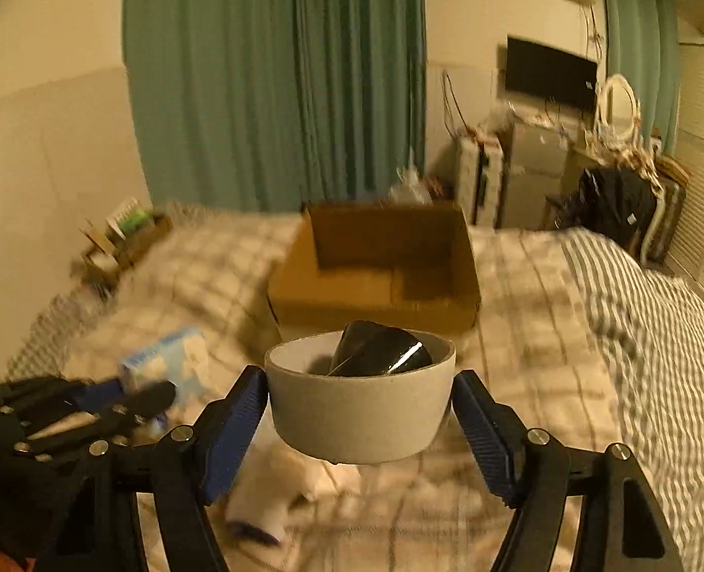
**Question:** Camera distance of the grey bowl at <361, 406> (millimetres)?
**Answer:** 85 mm

**Question:** Which has more distance from the camera: the point at <540, 98> or the point at <325, 109>?
**Answer:** the point at <325, 109>

**Question:** Farther one, the point at <97, 352> or the point at <561, 395>?
**Answer:** the point at <97, 352>

